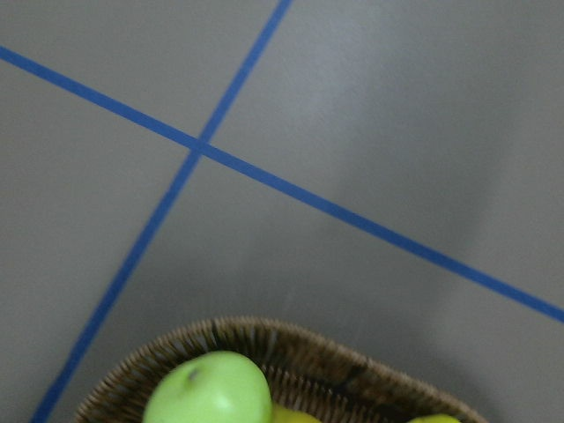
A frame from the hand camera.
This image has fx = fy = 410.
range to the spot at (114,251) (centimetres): 30.9
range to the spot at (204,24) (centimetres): 34.5
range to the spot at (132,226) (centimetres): 31.3
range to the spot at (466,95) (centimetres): 34.6
